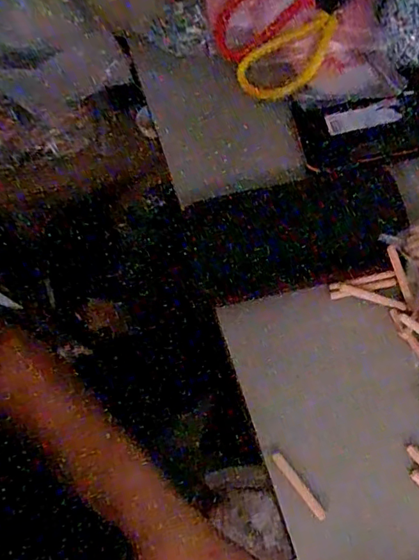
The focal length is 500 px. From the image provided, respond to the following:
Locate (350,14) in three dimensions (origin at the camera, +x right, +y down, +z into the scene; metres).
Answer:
(0.115, -0.208, 0.397)

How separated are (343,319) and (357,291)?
0.073 ft

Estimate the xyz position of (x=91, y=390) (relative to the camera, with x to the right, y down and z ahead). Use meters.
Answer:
(-0.097, 0.097, 0.449)

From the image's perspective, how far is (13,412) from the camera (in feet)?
1.42

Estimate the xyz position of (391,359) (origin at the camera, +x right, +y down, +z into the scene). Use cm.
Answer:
(12.7, 5.6, 32.9)

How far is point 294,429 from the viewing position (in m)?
0.33

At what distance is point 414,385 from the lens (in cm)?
31.8

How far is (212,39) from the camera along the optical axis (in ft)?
1.44

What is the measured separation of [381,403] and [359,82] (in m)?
0.24

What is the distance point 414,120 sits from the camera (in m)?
0.38

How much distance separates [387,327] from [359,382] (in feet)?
0.14

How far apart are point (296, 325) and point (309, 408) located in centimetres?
5.9

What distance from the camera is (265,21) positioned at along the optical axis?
429 mm

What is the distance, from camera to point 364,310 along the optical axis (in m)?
0.34

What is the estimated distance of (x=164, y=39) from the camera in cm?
44.0

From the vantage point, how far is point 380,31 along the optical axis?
0.39 meters
